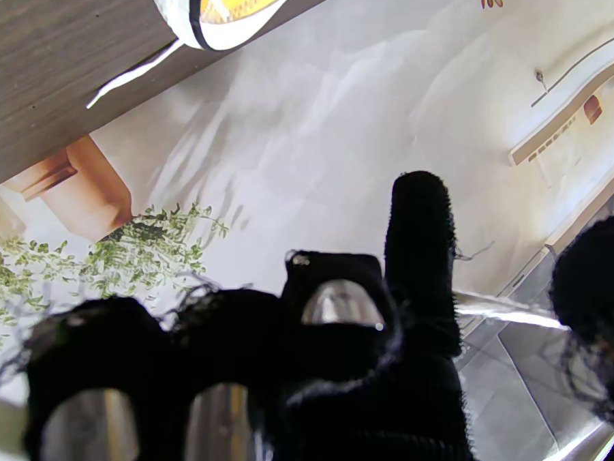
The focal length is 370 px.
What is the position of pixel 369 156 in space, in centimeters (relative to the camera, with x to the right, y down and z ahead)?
(8.6, -10.4, 53.4)

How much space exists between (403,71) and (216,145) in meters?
0.281

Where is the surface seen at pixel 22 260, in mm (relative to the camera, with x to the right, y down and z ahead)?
(-311, 33, 378)

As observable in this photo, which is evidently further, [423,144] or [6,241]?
[423,144]

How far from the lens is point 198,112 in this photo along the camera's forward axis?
0.437 m

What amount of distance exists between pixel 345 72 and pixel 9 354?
53.2cm

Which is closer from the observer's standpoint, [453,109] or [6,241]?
[6,241]

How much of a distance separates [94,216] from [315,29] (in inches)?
13.85

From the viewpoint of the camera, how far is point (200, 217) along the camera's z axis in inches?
17.99

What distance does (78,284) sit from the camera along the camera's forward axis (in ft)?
1.326

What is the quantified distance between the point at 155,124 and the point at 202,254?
16.5 centimetres

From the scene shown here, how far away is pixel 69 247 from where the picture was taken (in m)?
0.395

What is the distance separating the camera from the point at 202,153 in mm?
446

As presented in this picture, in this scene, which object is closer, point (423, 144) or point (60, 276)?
point (60, 276)

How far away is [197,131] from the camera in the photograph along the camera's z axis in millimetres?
440

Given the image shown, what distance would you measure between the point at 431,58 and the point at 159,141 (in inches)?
15.21

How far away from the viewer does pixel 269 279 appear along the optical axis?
50.7cm

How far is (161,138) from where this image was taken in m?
0.424

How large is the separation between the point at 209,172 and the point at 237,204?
0.054m

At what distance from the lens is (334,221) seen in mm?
530

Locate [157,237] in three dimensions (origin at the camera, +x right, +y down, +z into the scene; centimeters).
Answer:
(-18.3, 0.9, 43.9)
